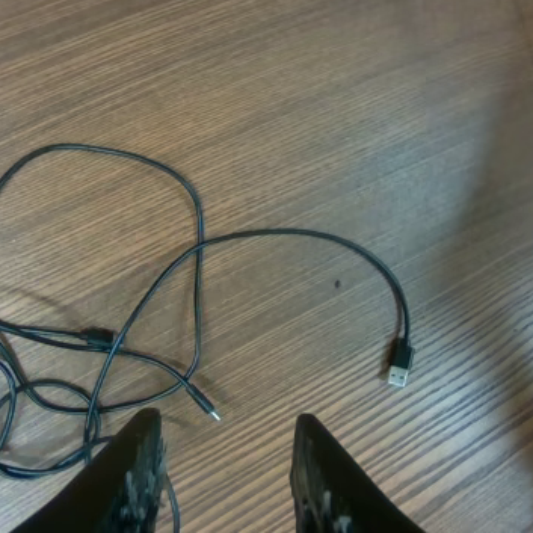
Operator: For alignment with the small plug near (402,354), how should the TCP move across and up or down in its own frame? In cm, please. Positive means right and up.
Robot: (12.4, -14.5)
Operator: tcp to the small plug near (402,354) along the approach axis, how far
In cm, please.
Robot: 22.1
